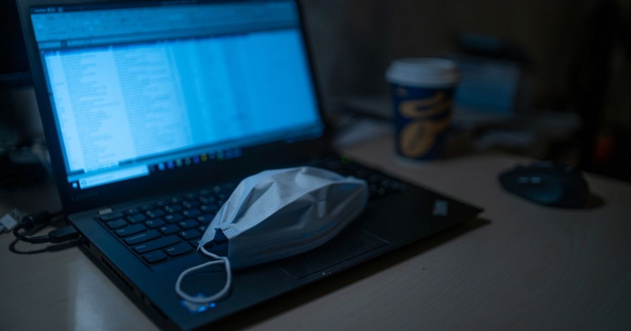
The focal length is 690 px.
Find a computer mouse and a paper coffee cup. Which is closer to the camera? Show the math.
Computer mouse: pixel (548, 184), depth ~ 71.6 cm
Paper coffee cup: pixel (422, 104), depth ~ 82.4 cm
Depths: 71.6 < 82.4
Closer: computer mouse
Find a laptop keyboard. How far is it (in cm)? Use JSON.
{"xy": [197, 213], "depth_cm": 63.9}
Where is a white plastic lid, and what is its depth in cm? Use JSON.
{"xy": [423, 72], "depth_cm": 81.1}
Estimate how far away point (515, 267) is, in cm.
60.3
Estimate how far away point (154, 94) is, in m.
0.70
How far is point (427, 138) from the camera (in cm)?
83.8
